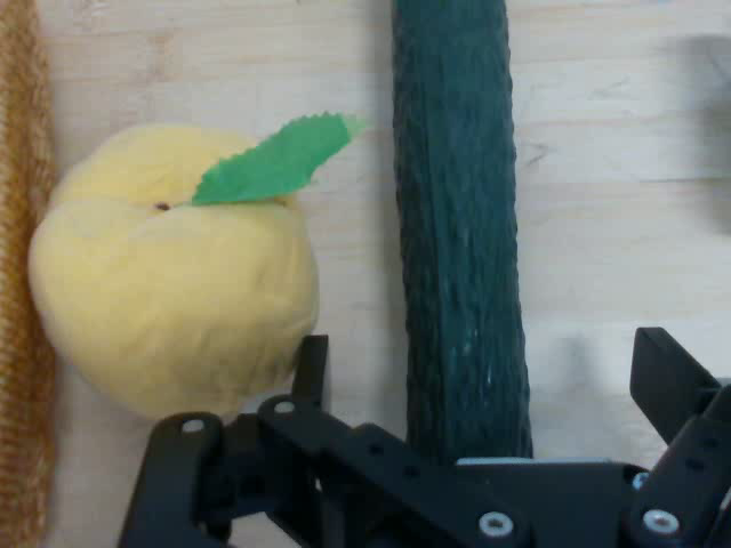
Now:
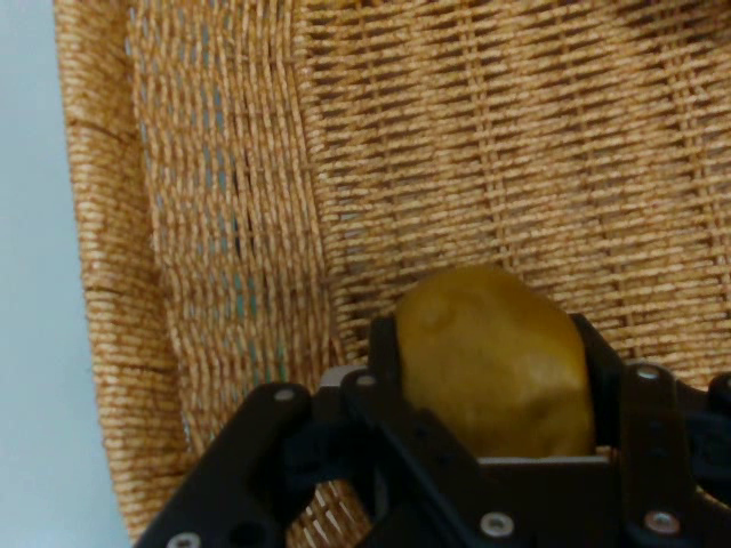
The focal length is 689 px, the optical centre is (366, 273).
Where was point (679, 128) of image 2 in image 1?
out of view
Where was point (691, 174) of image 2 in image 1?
out of view
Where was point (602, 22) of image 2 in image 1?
out of view
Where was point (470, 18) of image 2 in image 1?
out of view
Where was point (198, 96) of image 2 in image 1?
out of view
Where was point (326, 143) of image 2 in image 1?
out of view
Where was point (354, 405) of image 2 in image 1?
on the gripper
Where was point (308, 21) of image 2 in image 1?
out of view
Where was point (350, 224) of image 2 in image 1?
out of view
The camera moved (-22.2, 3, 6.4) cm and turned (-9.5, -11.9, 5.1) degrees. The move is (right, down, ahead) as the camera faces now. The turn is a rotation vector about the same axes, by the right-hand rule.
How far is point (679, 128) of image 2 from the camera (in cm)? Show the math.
Same point in image 1: out of view, so can't triangulate
Depth ≈ 20.8 cm
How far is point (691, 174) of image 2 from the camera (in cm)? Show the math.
Same point in image 1: out of view, so can't triangulate
Depth ≈ 20.5 cm
